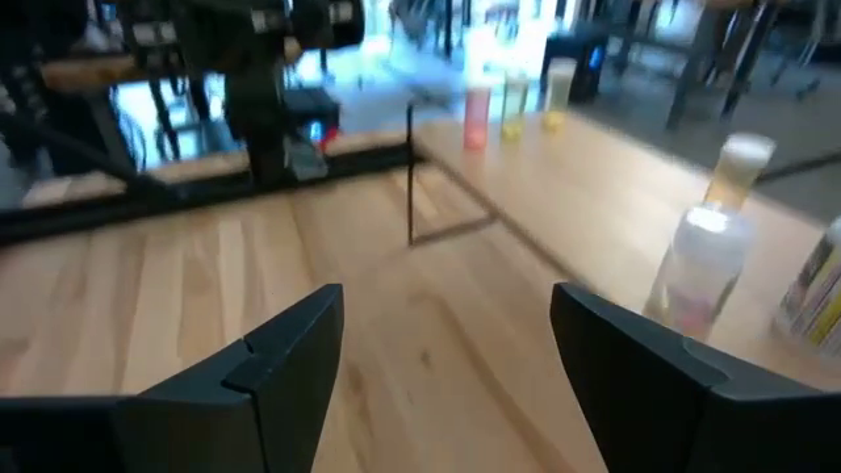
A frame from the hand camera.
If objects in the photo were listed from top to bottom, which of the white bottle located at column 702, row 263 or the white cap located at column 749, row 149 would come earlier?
The white cap.
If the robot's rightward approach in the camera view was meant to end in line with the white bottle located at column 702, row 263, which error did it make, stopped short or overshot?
Stopped short.
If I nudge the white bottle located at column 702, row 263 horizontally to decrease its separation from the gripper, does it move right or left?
Left.
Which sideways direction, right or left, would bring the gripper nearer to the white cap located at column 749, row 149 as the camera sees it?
Right.
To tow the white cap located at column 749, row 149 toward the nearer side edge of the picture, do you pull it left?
No.
